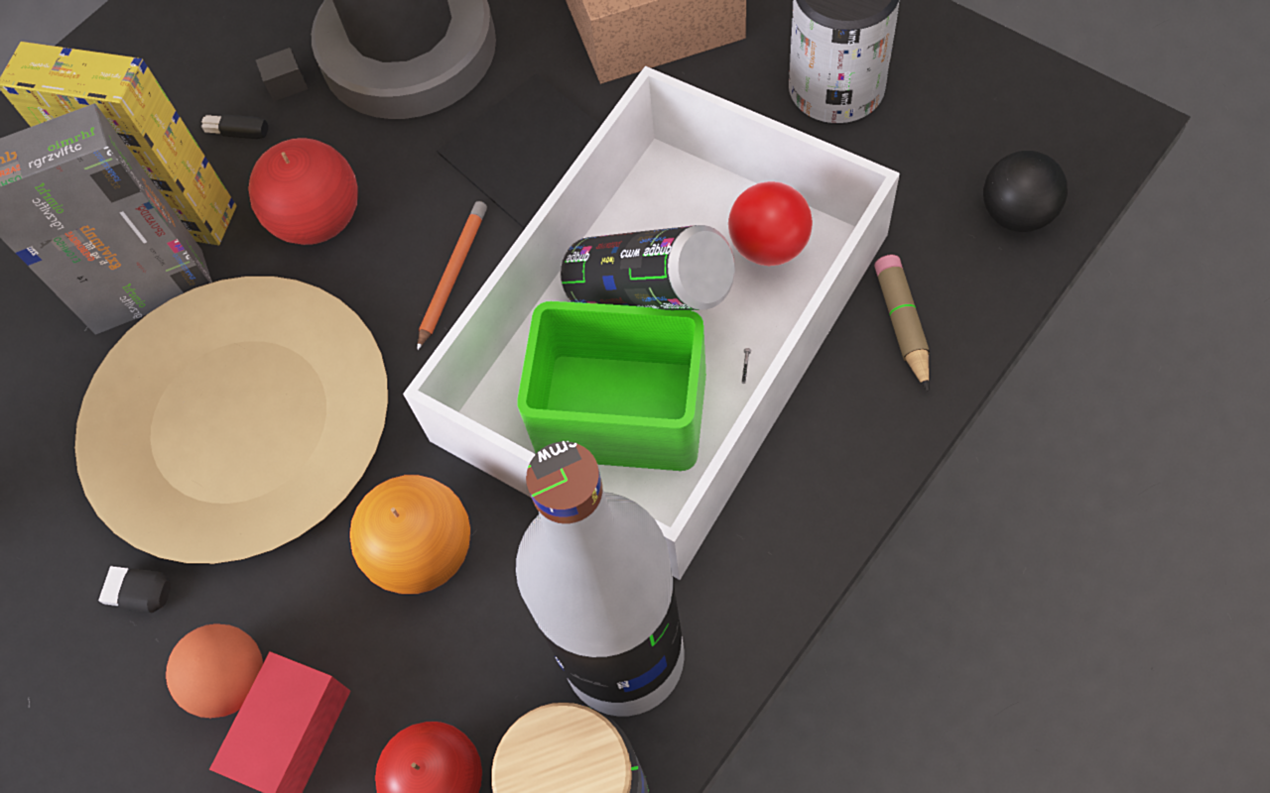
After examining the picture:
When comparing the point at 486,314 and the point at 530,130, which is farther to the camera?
the point at 530,130

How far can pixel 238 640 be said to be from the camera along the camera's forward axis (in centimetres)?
74.6

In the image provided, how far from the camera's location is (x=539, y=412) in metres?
0.766

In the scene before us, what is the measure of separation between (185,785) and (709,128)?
0.564 metres

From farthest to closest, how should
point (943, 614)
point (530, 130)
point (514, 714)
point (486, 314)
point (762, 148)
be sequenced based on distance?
point (943, 614)
point (530, 130)
point (762, 148)
point (486, 314)
point (514, 714)

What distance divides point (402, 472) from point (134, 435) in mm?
194

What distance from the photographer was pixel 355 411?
2.774ft

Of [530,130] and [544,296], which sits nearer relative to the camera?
[544,296]

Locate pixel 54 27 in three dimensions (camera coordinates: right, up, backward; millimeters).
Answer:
(-902, 574, -1897)

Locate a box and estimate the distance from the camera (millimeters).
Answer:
[132,117], 795 millimeters

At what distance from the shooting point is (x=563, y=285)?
85.1 centimetres

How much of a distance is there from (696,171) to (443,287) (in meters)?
0.210

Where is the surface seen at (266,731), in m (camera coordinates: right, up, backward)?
(-0.219, -0.199, -0.725)

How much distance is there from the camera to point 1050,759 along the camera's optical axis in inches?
51.80

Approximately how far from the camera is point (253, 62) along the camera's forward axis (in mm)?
1008

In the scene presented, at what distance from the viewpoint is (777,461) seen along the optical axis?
81.9 centimetres

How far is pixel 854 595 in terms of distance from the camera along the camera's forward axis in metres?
1.411

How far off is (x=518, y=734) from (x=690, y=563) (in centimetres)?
19.1

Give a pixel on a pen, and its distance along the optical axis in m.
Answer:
(451,272), 0.893 m
